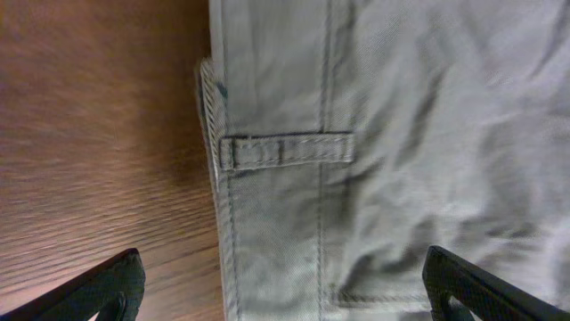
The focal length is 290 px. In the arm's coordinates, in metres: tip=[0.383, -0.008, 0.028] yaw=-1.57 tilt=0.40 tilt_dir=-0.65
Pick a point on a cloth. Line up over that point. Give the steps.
Cloth: pixel (422, 80)
Going straight down, the gripper lands at: (277, 252)
Error right in the image ≈ 0.059 m
Error up in the image ≈ 0.063 m
Image right, in the arm's axes = (cos(yaw), sin(yaw)) = (cos(-1.57), sin(-1.57)) = (0.001, -1.000)
Image up, in the arm's axes = (-sin(yaw), cos(yaw)) = (1.000, 0.001)
Move = error right * image right + error up * image up = 0.059 * (0.001, -1.000) + 0.063 * (1.000, 0.001) = (0.063, -0.059) m
Goal = tip + move = (0.383, -0.008) + (0.063, -0.059) = (0.446, -0.067) m
Length of the move = sqrt(0.063^2 + (-0.059)^2) = 0.086 m
Lined up to begin with (within 0.02 m)? 0.086 >= 0.02, so no
